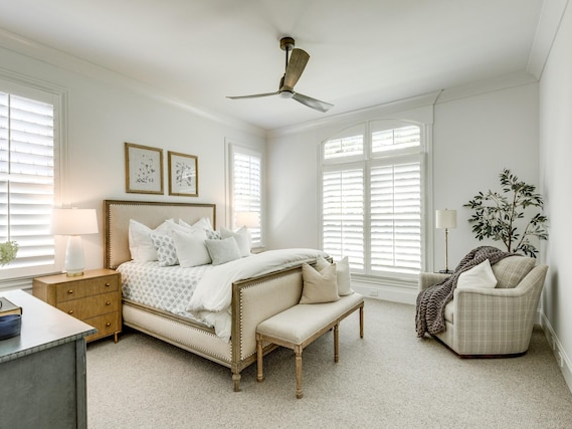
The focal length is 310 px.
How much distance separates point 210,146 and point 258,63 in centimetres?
182

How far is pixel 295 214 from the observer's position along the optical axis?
5572mm

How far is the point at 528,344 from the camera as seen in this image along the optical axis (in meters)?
2.81

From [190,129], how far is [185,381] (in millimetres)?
3375

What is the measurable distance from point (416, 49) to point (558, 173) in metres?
1.75

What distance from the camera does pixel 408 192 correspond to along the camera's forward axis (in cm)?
439

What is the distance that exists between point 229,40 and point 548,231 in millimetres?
3835

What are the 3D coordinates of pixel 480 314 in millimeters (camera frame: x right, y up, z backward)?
(1714, -888, -2728)

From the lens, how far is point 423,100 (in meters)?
4.29

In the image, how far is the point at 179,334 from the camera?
8.95 ft

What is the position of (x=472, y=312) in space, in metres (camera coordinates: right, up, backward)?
(1.66, -0.87, -2.74)

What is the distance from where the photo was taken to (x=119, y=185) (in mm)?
3680

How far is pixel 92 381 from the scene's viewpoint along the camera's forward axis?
2.46 meters

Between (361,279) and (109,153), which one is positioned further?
(361,279)

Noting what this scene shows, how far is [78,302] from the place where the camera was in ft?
9.47

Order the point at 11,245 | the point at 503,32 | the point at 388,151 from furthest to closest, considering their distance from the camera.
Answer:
the point at 388,151, the point at 503,32, the point at 11,245

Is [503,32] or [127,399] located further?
[503,32]

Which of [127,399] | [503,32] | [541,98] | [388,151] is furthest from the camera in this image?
[388,151]

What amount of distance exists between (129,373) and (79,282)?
99 centimetres

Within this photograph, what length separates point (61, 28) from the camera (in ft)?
8.84

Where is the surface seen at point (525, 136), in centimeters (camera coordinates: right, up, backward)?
(287, 94, -371)

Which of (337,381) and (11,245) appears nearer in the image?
(11,245)

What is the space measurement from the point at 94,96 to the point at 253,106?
2.09 metres
